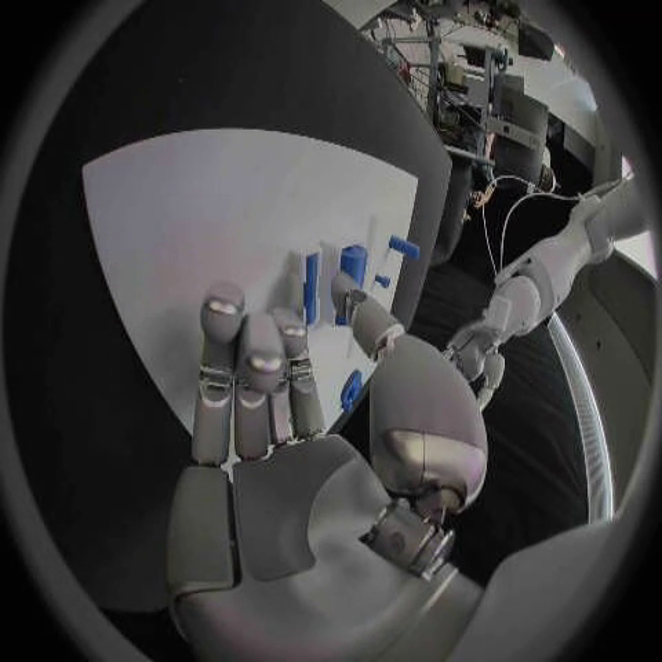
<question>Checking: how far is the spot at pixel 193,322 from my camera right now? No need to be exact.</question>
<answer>9cm.</answer>
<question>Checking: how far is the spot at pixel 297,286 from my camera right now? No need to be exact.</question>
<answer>14cm.</answer>
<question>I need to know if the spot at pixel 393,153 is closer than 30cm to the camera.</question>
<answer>Yes.</answer>
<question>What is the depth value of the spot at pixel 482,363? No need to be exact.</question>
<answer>29cm.</answer>
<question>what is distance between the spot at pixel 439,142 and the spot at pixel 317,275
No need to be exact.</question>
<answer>40cm.</answer>
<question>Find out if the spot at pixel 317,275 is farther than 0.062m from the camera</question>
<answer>Yes.</answer>
